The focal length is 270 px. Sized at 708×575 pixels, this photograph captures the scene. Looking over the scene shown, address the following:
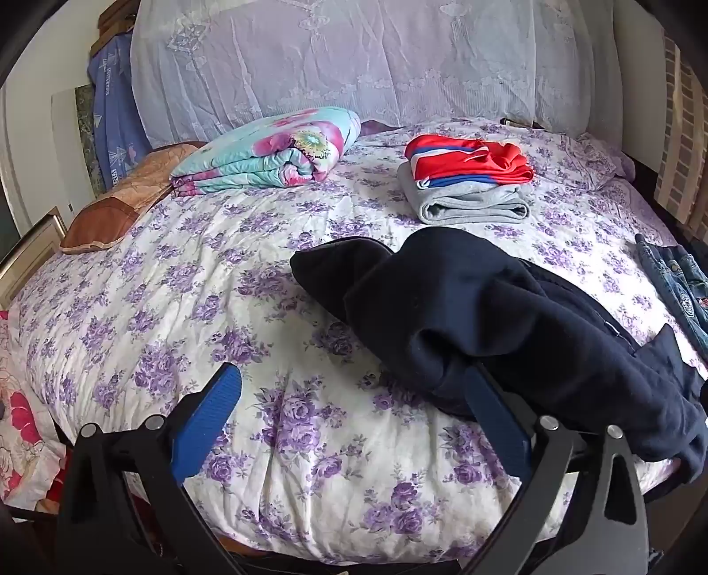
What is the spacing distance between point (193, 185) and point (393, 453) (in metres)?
0.69

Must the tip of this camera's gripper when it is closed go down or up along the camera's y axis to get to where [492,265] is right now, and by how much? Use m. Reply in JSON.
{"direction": "up", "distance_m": 0.050}

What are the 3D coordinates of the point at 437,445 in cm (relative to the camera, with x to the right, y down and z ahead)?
(6.2, 11.2, 16.7)

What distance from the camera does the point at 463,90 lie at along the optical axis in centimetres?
60.1

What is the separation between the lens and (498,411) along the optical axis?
0.07 m

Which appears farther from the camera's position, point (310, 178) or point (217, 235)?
point (310, 178)

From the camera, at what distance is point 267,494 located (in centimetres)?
14.7

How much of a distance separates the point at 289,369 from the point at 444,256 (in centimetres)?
15.6

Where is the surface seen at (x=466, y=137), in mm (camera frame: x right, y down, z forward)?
(322, -430, 628)

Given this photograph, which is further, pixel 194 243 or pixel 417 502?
pixel 194 243

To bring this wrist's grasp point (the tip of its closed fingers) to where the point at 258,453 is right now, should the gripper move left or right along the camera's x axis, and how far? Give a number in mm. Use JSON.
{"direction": "left", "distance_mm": 68}

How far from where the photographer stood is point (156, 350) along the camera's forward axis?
22.8cm

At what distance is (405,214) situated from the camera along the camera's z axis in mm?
421

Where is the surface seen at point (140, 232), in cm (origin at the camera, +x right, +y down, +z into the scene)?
(-43.6, -12.1, 43.2)

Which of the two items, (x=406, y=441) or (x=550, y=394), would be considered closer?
(x=550, y=394)

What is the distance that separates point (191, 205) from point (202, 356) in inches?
16.85

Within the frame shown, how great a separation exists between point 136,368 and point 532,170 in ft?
2.06

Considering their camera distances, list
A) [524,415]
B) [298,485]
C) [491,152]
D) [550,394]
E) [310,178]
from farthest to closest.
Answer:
[310,178] > [491,152] > [298,485] > [550,394] > [524,415]

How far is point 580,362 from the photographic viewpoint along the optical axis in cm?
10.9

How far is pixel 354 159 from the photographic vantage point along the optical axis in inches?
25.53

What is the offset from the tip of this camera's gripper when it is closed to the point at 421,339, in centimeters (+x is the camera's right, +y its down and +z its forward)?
(3.6, -1.0, 0.5)

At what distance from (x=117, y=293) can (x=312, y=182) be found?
0.42 metres

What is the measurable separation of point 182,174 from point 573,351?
0.79 m

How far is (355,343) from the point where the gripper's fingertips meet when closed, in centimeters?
11.1

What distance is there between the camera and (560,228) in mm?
383

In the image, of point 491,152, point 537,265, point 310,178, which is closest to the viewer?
point 537,265

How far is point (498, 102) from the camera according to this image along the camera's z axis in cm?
58.4
